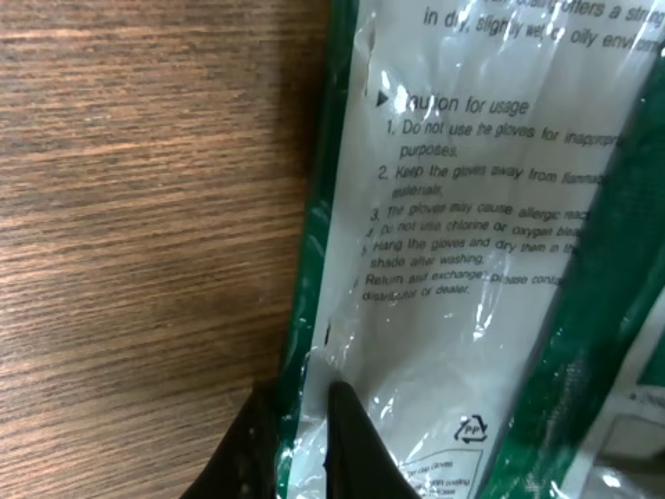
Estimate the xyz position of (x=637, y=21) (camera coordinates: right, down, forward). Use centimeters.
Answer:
(5.1, -3.8, 7.8)

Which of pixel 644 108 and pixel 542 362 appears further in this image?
pixel 542 362

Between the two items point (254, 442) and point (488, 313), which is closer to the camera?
point (254, 442)

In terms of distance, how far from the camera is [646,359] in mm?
106

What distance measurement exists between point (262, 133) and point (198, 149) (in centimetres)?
1.0

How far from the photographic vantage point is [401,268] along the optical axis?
90 mm

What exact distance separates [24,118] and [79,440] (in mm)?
60

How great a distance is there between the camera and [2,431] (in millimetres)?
75

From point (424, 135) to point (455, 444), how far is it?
0.075m

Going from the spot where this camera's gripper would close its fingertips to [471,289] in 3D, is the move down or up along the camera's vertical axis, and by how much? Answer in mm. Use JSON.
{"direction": "up", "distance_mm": 26}

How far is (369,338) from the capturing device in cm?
9.4

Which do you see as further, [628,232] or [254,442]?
[628,232]

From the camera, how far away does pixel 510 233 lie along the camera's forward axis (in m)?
0.093

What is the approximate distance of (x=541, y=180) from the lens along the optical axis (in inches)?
3.49

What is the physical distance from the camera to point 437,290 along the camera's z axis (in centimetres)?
9.5

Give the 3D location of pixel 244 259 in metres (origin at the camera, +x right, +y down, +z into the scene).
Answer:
(-0.016, 0.002, 0.080)

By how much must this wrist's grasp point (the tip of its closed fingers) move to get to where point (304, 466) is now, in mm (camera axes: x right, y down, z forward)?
(0, 15, 6)

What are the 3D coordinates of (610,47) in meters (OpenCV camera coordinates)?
(0.048, -0.035, 0.080)

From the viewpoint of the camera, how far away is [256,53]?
0.214ft

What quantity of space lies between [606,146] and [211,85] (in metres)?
0.073

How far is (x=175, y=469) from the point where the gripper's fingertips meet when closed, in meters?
0.030

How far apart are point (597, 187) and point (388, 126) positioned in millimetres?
46

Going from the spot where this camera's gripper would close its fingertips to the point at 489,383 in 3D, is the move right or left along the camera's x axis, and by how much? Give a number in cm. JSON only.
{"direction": "right", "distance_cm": 4.3}

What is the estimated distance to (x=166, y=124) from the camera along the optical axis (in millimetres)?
64
